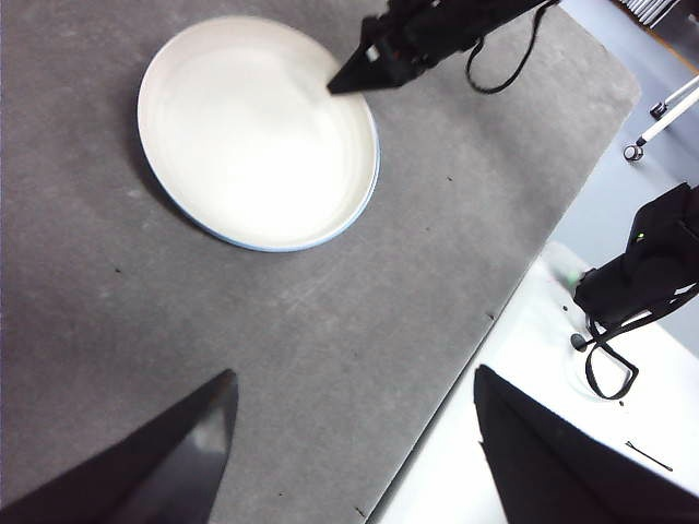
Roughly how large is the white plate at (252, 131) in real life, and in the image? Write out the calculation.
Real size ≈ 23.5 cm
Edge pixels: (182, 32), (332, 237)
Apparent size = sqrt((332 - 182)^2 + (237 - 32)^2) = 254 px
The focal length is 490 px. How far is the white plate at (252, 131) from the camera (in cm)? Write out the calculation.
Distance = focal length * real size / apparent size = 490 * 23.5 / 254 = 45.3 cm
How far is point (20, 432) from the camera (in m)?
0.298
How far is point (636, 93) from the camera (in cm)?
82.0
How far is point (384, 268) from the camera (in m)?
0.464
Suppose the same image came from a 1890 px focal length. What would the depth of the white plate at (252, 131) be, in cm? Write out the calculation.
Distance = focal length * real size / apparent size = 1890 * 23.5 / 254 = 174.9 cm
